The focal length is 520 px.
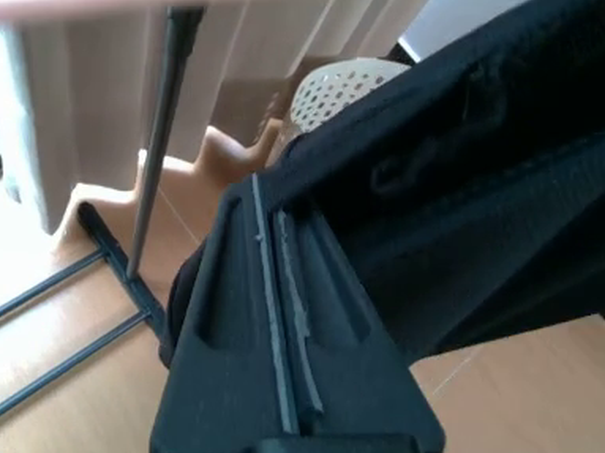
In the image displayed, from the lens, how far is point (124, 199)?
111.9cm

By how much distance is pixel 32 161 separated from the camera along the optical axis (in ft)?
2.433

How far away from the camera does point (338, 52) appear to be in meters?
1.149

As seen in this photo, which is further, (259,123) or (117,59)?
(259,123)

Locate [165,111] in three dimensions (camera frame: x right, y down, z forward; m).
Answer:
(-0.152, -0.127, 0.541)

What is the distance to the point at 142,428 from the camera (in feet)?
3.124

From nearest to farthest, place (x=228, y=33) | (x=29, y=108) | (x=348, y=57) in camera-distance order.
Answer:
(x=29, y=108), (x=228, y=33), (x=348, y=57)

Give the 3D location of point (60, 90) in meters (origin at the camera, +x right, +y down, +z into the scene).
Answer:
(-0.355, -0.200, 0.698)

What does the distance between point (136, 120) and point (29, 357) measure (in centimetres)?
51.1

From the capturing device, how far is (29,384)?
0.909 metres

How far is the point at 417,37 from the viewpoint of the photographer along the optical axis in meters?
1.497

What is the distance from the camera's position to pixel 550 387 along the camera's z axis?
134.8cm

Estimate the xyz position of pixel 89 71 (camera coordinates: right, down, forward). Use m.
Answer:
(-0.325, -0.236, 0.728)

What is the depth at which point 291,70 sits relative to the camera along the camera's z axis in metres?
1.081

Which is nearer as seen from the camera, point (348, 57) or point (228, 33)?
point (228, 33)

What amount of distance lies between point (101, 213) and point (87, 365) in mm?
336

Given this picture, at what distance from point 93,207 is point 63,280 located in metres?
0.178

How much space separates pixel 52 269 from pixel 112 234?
0.148 metres

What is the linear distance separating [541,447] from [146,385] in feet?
3.022

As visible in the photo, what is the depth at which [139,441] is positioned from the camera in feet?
3.091

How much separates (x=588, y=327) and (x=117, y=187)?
4.154 feet

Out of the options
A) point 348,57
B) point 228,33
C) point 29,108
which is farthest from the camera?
point 348,57

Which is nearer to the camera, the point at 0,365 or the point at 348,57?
the point at 0,365
